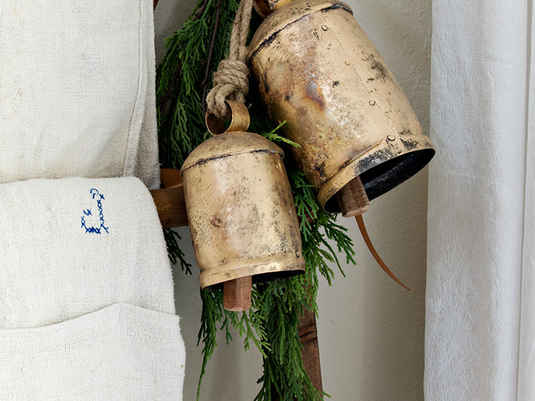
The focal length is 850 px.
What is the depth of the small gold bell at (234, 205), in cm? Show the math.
Edge pixels: (230, 100), (263, 275)
Real size ≈ 11.4 cm
Apparent size = √((263 − 230)² + (275 − 100)²) = 178 px
Depth = focal length × real size / apparent size = 850 × 11.4 / 178 = 54.4 cm
